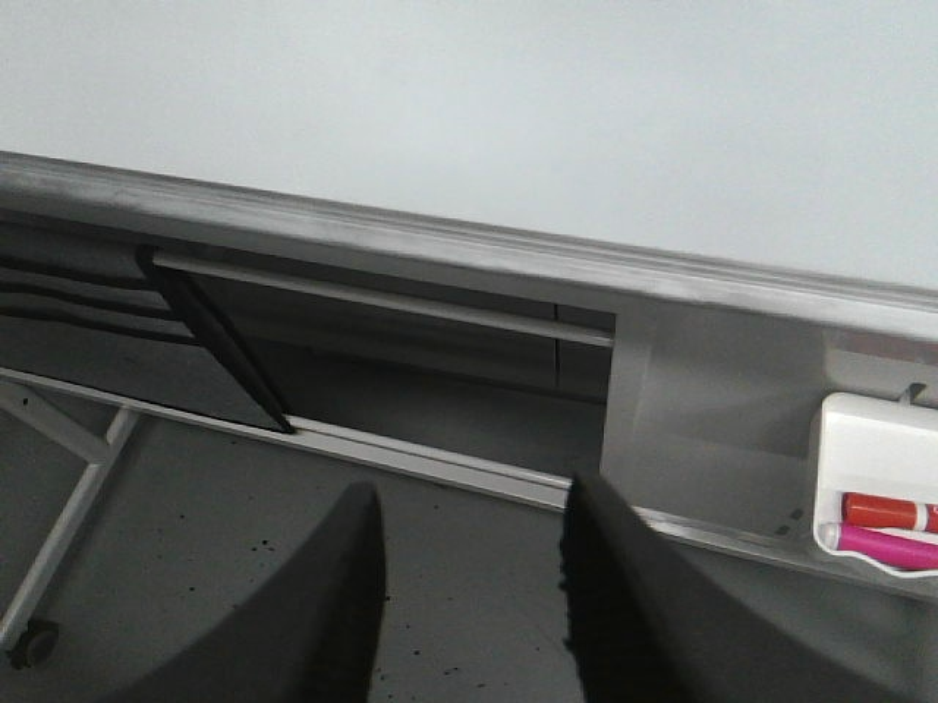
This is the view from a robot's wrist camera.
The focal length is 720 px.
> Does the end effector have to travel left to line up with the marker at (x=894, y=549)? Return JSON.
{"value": false}
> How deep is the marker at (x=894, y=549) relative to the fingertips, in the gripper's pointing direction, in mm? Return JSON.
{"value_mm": 188}
